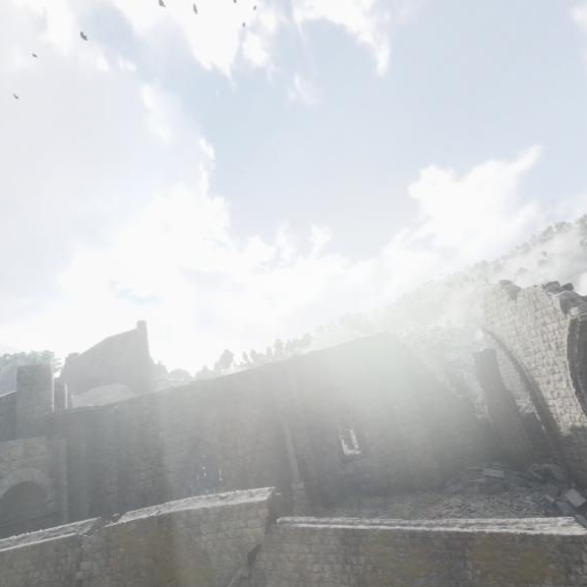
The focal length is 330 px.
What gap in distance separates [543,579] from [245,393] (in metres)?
13.2

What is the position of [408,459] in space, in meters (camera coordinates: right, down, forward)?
(5.39, 7.84, 15.15)

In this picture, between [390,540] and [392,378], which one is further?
[392,378]

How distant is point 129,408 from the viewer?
57.0ft

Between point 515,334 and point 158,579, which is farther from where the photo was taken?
point 515,334

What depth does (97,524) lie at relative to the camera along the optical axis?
8515mm

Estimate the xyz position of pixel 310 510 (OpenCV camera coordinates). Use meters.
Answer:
(0.75, 9.35, 13.91)

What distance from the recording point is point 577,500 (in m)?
9.91

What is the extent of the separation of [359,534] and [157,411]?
44.8 feet

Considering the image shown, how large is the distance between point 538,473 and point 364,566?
439 inches

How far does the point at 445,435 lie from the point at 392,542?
1081 centimetres

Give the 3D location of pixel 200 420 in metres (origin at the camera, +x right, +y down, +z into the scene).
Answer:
(-4.75, 6.63, 16.78)

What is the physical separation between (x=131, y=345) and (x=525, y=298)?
5109 cm

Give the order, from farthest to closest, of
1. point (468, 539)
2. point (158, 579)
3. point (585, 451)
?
point (585, 451) → point (158, 579) → point (468, 539)

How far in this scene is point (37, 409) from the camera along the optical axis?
1611cm

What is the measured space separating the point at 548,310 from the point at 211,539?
1146 cm

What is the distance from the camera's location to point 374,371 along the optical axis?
1679 cm

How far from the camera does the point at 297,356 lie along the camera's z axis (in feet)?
56.7

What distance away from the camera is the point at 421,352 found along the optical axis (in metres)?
23.8

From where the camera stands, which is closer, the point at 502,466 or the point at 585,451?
the point at 585,451

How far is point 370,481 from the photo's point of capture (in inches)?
601

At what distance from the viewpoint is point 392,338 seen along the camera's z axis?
16.9 metres

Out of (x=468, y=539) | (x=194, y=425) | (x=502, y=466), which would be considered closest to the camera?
(x=468, y=539)
